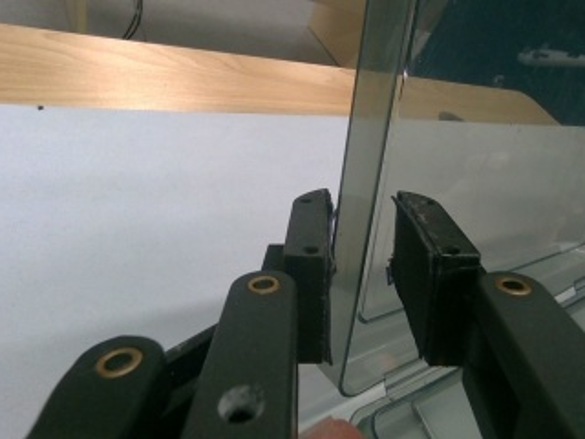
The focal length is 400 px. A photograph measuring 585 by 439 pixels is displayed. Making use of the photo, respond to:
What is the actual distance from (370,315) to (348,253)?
32 mm

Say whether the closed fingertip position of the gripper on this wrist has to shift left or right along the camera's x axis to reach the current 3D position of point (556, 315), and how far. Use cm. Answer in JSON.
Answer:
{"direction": "right", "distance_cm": 2.5}

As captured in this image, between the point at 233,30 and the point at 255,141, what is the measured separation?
1796mm

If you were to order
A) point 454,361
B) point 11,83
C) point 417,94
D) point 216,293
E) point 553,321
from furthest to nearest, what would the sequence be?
point 11,83, point 216,293, point 417,94, point 454,361, point 553,321

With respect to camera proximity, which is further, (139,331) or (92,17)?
(92,17)

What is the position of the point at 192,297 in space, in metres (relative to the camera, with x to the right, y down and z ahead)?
(-0.037, 0.029, 0.152)

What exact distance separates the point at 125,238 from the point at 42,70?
0.141 m

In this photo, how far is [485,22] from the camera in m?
0.132

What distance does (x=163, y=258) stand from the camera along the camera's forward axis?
0.158m

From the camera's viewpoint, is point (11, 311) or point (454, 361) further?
point (11, 311)

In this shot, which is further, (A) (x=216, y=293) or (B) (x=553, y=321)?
(A) (x=216, y=293)

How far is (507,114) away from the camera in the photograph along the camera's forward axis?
159mm

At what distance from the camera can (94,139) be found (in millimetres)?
185

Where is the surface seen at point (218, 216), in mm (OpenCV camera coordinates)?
(-33, -1, 181)

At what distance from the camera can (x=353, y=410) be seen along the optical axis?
14.7 centimetres

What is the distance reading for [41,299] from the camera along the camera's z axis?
13.4cm

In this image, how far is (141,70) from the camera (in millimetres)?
266

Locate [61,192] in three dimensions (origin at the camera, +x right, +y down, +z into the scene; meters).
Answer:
(-0.090, -0.010, 0.162)

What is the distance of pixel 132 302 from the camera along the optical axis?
0.470ft

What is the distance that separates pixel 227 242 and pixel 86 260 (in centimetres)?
5.3

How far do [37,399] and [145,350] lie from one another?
7.7 centimetres

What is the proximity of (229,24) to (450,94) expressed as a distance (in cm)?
192.1

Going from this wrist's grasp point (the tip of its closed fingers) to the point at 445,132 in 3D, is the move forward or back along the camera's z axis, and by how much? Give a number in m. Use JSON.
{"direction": "forward", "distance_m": 0.033}

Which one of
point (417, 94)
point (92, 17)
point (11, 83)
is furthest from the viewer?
point (92, 17)

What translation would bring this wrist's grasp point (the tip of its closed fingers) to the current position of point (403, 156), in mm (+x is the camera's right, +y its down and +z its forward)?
(20, -24, 22)

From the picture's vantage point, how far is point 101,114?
19.7 cm

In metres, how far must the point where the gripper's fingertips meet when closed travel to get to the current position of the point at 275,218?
0.086
